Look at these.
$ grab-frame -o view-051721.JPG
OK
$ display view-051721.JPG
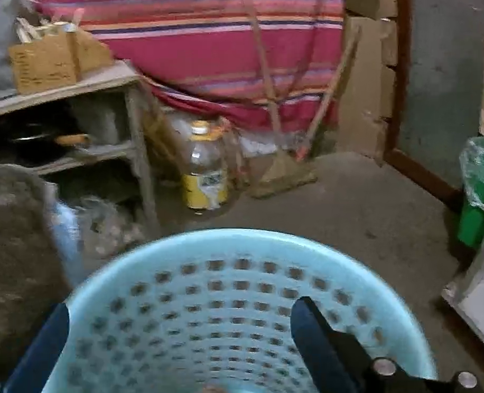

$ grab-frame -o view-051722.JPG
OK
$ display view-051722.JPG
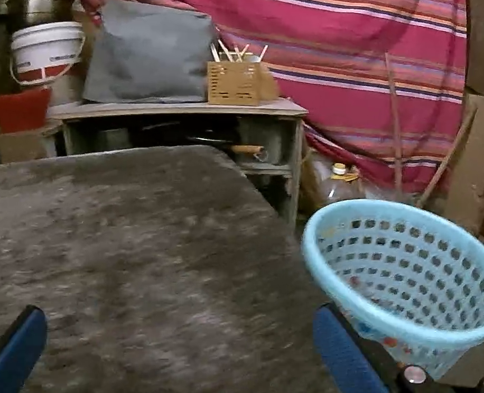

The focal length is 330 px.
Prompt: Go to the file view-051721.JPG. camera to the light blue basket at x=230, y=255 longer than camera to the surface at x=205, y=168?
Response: nope

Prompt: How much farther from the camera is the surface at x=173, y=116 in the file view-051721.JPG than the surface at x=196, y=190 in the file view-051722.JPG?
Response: 75.4 centimeters

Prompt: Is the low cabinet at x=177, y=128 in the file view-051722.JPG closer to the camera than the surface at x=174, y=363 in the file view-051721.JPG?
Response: nope

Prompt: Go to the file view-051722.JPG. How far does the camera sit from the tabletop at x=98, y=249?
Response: 30.4 centimeters

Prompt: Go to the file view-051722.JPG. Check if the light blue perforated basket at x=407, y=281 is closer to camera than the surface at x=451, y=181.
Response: yep

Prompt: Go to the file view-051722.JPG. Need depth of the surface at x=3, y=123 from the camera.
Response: 82.6 centimeters

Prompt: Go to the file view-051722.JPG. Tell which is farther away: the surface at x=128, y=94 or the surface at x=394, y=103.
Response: the surface at x=394, y=103

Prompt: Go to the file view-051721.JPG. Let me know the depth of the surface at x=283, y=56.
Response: 127.1 centimeters

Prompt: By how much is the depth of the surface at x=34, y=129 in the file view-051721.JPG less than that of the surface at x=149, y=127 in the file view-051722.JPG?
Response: 37.6 centimeters

